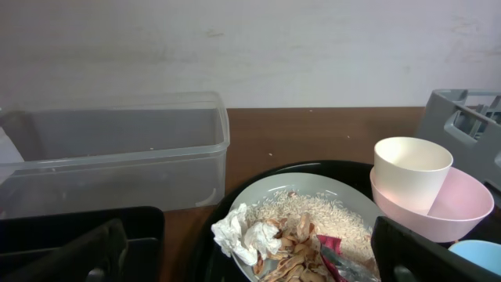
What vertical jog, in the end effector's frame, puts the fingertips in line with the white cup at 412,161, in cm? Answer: The up/down offset of the white cup at 412,161 from the tool axis, in gripper coordinates, is 9.0 cm down.
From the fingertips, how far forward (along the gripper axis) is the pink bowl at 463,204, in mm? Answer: Estimated 158 mm.
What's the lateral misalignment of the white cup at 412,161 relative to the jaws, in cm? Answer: Roughly 20.3 cm to the right for the white cup at 412,161.
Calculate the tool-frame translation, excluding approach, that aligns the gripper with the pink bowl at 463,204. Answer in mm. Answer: The in-plane displacement from the gripper axis to the pink bowl at 463,204 amounts to 246 mm to the right and 120 mm down.
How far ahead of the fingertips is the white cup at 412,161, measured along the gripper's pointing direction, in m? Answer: About 0.202 m along the axis.
